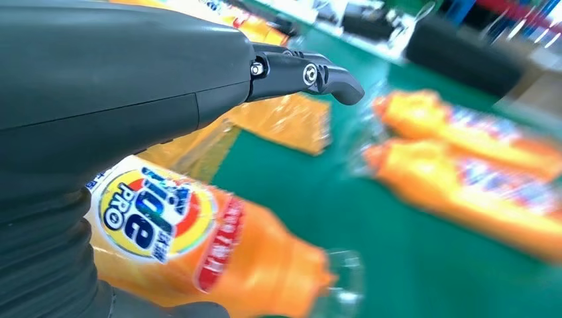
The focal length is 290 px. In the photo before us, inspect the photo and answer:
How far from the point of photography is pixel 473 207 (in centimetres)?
30.5

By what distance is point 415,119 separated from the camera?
397 mm
